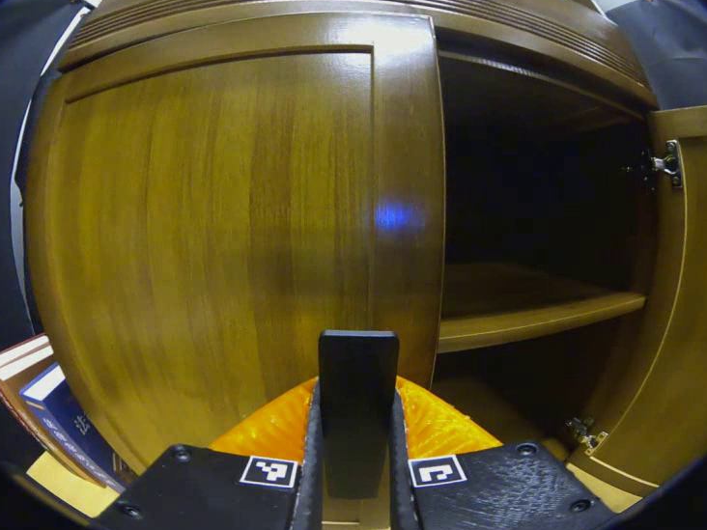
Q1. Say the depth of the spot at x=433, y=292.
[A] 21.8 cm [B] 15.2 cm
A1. B

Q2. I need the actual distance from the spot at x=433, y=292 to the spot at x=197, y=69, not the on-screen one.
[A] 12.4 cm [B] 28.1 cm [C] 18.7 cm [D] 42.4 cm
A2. C

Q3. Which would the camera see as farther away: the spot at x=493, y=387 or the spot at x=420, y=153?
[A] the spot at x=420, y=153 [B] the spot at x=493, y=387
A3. B

